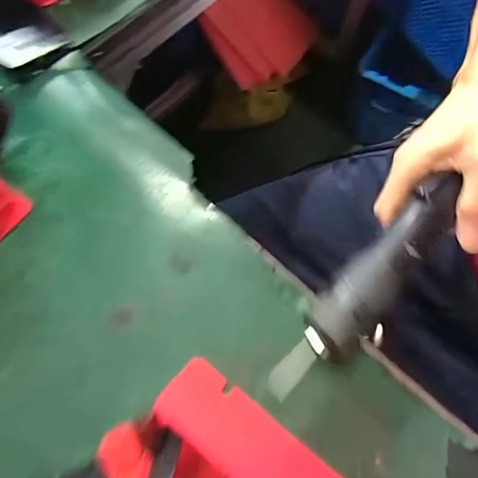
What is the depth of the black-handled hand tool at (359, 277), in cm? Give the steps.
Edge pixels: (462, 181), (268, 390)
Physical size across the view ≈ 19.3 cm
Size in the image = √((462 − 268)² + (390 − 181)²) = 285 px
Focal length ≈ 340 px
Depth = focal length × physical size / size in the image = 340 × 19.3 / 285 = 23.0 cm
